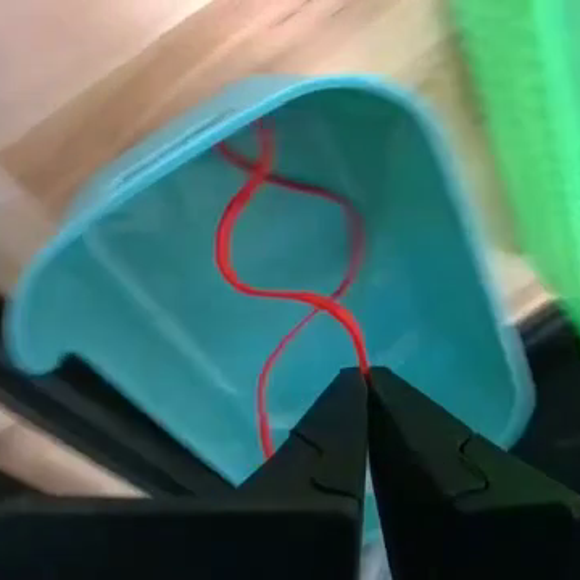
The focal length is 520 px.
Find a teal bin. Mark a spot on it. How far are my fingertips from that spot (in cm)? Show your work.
Where the fingertips would meet: pixel (367, 386), depth ~ 11.0 cm
Teal bin: pixel (123, 306), depth ~ 16.3 cm
Ahead = object depth - fingertip depth = 16.3 - 11.0 = 5.3 cm
Right of the fingertips ~ -7.1 cm
Down from the fingertips ~ -1.5 cm
Straight-line distance = sqrt(ahead**2 + right**2 + down**2) = sqrt(5.3**2 + (-7.1)**2 + (-1.5)**2) = 9.0 cm
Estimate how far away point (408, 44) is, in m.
0.163
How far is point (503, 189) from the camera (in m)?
0.206
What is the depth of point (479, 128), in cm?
18.8
